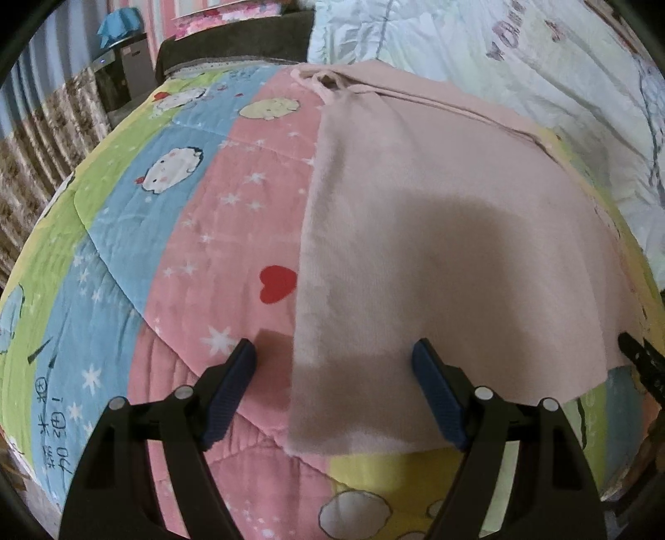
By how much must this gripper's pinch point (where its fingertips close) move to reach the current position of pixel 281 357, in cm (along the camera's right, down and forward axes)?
(-2.4, 0.5, -1.7)

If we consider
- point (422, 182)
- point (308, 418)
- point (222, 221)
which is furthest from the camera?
point (422, 182)

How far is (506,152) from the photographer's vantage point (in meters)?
0.242

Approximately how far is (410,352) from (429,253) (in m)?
0.062

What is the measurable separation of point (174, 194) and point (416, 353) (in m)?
0.202

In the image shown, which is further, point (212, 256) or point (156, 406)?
point (212, 256)

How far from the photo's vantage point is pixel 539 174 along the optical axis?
9.05 inches

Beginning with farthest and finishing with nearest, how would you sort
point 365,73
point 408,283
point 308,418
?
point 365,73, point 408,283, point 308,418

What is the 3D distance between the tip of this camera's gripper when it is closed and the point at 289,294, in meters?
0.032

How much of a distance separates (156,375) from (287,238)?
0.359 ft

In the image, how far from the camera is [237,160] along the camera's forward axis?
195 millimetres

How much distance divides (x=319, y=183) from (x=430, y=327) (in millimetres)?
116

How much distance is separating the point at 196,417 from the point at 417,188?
0.189 meters

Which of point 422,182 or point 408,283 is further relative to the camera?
point 422,182

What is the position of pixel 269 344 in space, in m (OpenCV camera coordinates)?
(-0.030, 0.034, 0.116)

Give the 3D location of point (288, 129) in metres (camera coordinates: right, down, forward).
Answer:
(-0.045, -0.145, 0.228)

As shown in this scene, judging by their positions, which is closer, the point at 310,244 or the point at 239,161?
the point at 310,244

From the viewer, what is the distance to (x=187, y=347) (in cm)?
11.0

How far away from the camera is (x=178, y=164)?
192 mm

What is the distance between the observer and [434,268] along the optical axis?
0.457 feet

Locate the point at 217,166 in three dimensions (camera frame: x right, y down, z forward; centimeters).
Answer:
(-9.9, -9.1, 19.0)

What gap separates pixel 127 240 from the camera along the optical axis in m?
0.143

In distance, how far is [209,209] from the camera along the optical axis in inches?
6.37

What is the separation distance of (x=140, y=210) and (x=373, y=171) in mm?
190

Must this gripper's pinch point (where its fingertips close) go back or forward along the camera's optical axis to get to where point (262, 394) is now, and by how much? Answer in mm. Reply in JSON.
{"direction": "back", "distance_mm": 28}

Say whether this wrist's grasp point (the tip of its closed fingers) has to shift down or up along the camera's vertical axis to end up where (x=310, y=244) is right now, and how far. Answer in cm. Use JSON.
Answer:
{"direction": "up", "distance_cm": 5.1}

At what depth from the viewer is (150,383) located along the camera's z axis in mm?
96
